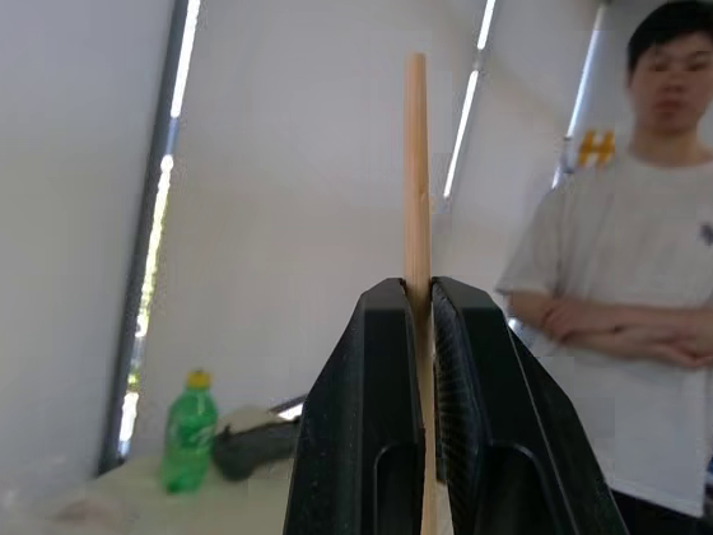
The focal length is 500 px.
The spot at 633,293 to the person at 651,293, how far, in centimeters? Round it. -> 3 centimeters.
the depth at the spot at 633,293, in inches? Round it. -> 37 inches.
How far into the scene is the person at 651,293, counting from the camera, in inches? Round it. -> 36 inches.
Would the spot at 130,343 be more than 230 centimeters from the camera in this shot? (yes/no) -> No.
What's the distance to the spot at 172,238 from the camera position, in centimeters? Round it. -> 98 centimeters.
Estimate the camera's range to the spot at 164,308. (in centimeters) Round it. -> 102 centimeters.
